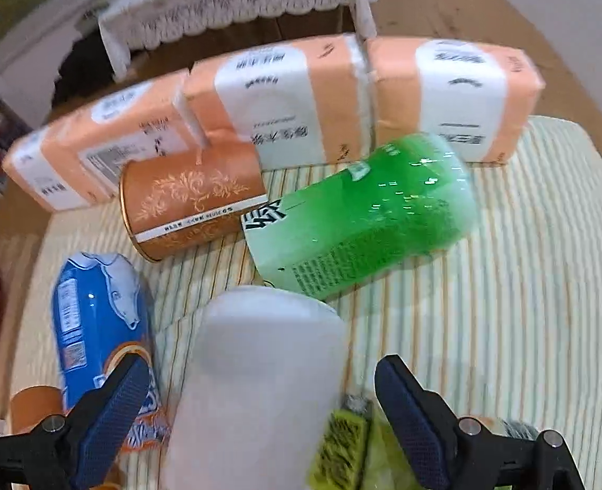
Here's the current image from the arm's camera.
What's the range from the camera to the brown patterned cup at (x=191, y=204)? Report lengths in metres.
Roughly 0.179 metres.
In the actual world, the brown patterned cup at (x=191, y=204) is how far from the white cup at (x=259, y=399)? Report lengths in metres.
Roughly 0.116 metres.
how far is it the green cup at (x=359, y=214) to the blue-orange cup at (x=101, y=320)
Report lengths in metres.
Roughly 0.149 metres.
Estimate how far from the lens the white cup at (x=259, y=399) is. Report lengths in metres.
Roughly 0.111 metres.
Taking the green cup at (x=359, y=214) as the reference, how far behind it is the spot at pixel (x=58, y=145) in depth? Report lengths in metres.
Roughly 0.049 metres.
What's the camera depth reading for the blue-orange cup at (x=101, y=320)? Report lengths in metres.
Roughly 0.153 metres.
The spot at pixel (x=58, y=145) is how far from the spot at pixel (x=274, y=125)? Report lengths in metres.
Roughly 0.176 metres.
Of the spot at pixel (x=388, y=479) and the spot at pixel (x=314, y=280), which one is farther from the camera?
The spot at pixel (x=314, y=280).
